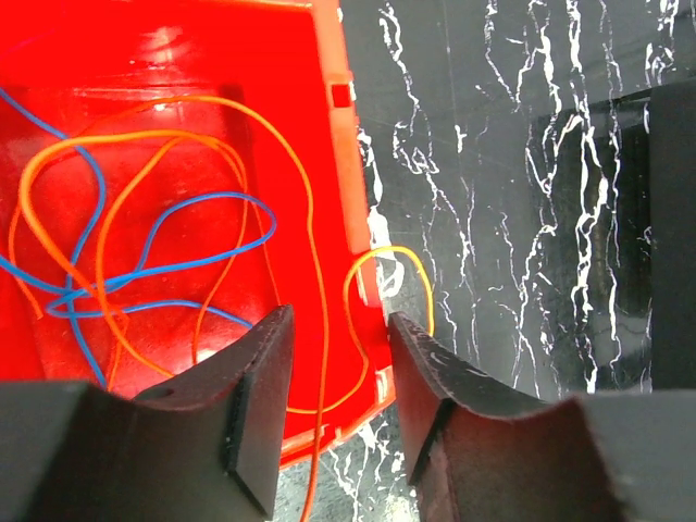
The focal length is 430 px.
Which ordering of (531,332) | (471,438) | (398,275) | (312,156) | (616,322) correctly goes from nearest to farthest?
(471,438) < (312,156) < (398,275) < (531,332) < (616,322)

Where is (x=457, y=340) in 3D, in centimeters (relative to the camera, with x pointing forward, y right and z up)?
(27.3, 6.9, -4.9)

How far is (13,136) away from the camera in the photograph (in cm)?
15.0

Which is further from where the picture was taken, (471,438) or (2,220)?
(2,220)

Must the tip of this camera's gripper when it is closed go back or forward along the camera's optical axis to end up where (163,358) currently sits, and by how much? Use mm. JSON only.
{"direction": "forward", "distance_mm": 32}

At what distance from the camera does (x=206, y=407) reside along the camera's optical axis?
61 millimetres

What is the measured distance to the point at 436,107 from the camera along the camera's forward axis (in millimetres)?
250

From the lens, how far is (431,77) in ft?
0.809

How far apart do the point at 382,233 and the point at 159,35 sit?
0.144 meters

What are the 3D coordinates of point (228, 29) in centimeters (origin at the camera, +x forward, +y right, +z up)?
(12.9, -3.7, 7.2)

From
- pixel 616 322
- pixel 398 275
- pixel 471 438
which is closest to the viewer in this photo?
pixel 471 438

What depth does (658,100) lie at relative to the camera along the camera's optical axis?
0.311 meters

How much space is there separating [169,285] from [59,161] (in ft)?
0.203

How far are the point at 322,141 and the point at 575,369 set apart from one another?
0.307 meters

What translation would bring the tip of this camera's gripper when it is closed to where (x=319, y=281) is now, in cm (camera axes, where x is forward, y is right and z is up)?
(1.1, -1.0, 1.3)

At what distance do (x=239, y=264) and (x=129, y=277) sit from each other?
4.6 centimetres

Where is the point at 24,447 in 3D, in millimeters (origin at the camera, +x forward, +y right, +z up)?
(32, -24, -14)

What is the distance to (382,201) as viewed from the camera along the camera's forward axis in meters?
0.236

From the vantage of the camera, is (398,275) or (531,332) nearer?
(398,275)

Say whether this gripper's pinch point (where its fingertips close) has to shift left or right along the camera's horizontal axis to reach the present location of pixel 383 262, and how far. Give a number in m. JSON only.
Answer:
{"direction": "right", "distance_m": 0.021}

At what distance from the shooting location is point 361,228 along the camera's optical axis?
0.139m

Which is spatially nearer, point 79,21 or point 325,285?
point 79,21

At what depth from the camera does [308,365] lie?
0.616 feet

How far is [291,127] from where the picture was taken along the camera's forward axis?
15.4 cm

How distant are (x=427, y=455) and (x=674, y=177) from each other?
33.6 cm

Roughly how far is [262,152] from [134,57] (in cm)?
5.8

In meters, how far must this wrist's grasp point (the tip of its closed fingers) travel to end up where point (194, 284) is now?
0.076
